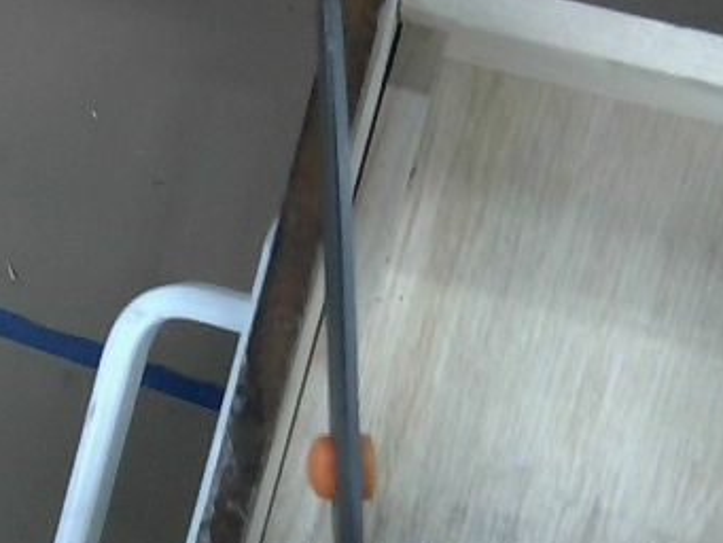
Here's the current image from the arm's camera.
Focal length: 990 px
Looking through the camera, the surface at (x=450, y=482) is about 249 millimeters away.
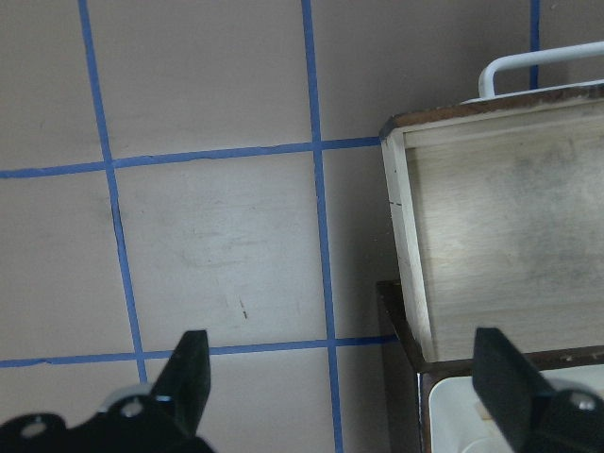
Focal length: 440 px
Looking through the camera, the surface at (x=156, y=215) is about 512 millimeters away.
